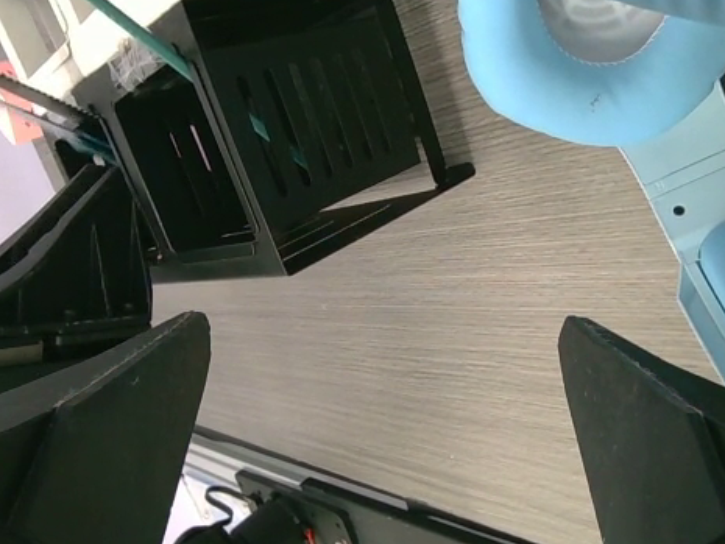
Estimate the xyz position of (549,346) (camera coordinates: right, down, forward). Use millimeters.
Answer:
(103, 41, 332)

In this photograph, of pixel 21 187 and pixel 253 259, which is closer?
pixel 253 259

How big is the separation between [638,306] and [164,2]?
241 mm

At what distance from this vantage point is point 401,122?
30.1 centimetres

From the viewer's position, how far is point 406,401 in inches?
17.59

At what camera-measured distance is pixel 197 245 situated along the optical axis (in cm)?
29.4

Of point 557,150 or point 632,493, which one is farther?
point 557,150

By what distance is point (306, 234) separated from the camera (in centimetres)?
26.3

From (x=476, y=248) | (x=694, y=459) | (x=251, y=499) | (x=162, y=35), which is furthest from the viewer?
(x=251, y=499)

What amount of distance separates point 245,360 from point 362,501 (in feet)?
0.566

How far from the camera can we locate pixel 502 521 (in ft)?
1.400

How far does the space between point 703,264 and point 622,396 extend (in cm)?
13.1

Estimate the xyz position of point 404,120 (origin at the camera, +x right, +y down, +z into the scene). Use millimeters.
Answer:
(21, -76, 302)

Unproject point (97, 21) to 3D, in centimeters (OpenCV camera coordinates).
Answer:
(-11.1, -10.6, 25.6)

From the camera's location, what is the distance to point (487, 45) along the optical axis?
0.639 ft

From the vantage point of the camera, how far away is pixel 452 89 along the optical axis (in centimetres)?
30.5

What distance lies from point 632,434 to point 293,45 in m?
0.213

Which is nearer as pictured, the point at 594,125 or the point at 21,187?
the point at 594,125

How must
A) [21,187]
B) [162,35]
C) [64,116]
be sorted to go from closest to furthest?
[162,35] < [64,116] < [21,187]

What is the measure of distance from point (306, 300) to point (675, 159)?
0.313 m

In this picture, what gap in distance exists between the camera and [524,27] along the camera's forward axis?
19.1cm

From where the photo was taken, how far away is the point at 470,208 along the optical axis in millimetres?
329
